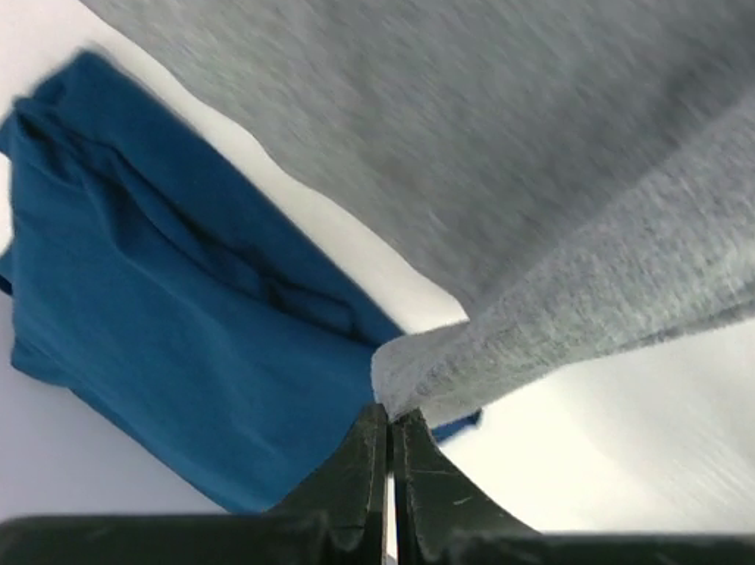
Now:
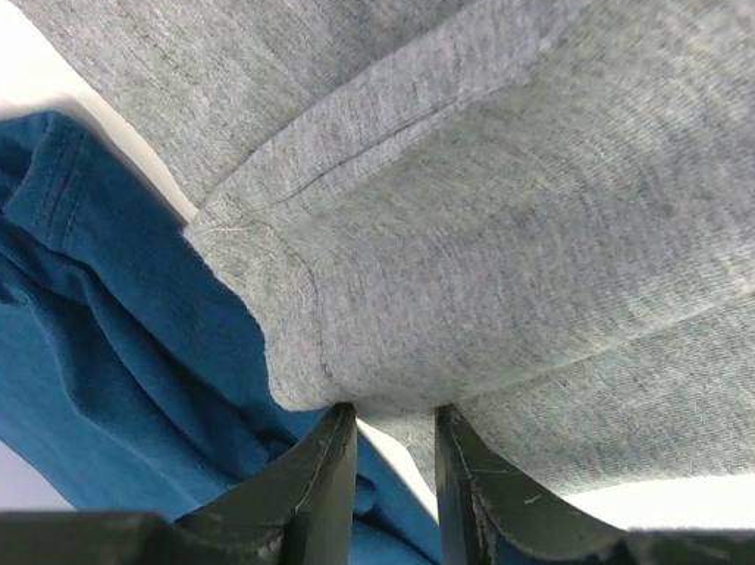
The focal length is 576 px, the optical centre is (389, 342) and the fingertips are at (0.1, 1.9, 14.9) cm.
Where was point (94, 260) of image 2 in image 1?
[117, 139]
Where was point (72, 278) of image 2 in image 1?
[105, 158]
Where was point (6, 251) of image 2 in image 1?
[62, 140]
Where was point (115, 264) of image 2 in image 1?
[130, 140]
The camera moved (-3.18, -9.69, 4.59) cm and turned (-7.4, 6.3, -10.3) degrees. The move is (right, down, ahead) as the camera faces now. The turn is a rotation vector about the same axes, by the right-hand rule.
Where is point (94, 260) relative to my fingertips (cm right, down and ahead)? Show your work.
Same point in image 1: (117, 139)
Lens distortion: small
With the camera's turn undone = (117, 139) rotated by (7.4, -6.3, 10.3) degrees = (68, -23)
Shift in y = -23 - 260 = -283 px
Pixels from centre = -23 - 342 = -365 px
Depth = (focal length * move down - pixels from centre * move ahead) / shift = (576 * (-9.69) - (-365) * 4.59) / (-283) = (-5581.44 - (-1675.35)) / (-283) = -3906.09 / (-283) = 13.8 cm
Right of the camera = (x - centre x) * depth / focal length = (94 - 389) * 13.8 / 576 = -7.1 cm
Down from the camera = (y - centre y) * depth / focal length = (260 - 342) * 13.8 / 576 = -2.0 cm
From the fingertips = (right, down, depth) - fingertips = (-7.1, -2.0, 13.8) - (0.1, 1.9, 14.9) = (-7.2, -3.9, -1.1) cm
Between the fingers? no
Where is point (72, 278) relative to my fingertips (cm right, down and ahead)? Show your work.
Same point in image 1: (105, 158)
Lens distortion: small
With the camera's turn undone = (105, 158) rotated by (7.4, -6.3, 10.3) degrees = (52, -4)
Shift in y = -4 - 278 = -282 px
Pixels from centre = -4 - 342 = -346 px
Depth = (focal length * move down - pixels from centre * move ahead) / shift = (576 * (-9.69) - (-346) * 4.59) / (-282) = (-5581.44 - (-1588.14)) / (-282) = -3993.3 / (-282) = 14.2 cm
Right of the camera = (x - centre x) * depth / focal length = (72 - 389) * 14.2 / 576 = -7.8 cm
Down from the camera = (y - centre y) * depth / focal length = (278 - 342) * 14.2 / 576 = -1.6 cm
From the fingertips = (right, down, depth) - fingertips = (-7.8, -1.6, 14.2) - (0.1, 1.9, 14.9) = (-7.9, -3.5, -0.7) cm
Between the fingers? no
